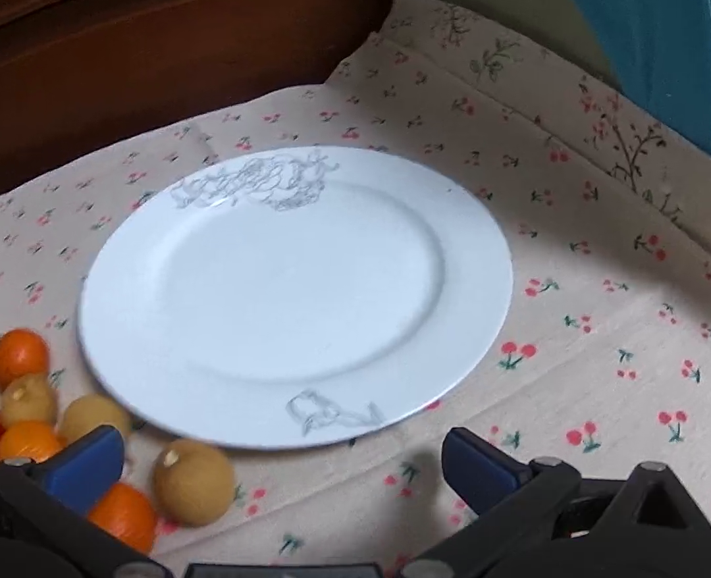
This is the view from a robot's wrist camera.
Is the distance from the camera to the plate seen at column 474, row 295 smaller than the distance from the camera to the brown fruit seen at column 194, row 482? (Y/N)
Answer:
N
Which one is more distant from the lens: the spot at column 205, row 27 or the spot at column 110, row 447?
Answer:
spot at column 205, row 27
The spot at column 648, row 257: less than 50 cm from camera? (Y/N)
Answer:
Y
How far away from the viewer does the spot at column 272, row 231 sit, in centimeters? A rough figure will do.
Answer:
26
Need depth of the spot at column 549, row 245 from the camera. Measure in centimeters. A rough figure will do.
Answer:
25
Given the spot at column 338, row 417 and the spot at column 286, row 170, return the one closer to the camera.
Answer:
spot at column 338, row 417
